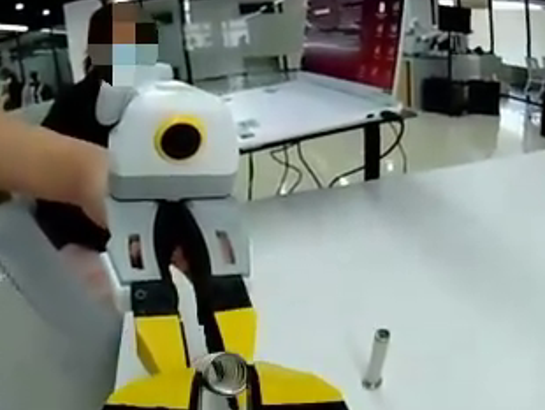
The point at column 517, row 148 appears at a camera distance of 3387 millimetres.
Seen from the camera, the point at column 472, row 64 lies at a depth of 4627 millimetres.
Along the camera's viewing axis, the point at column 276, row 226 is 542 millimetres out.
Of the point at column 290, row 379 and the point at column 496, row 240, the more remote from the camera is the point at column 496, row 240.
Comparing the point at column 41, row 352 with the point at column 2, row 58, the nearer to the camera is the point at column 41, row 352.
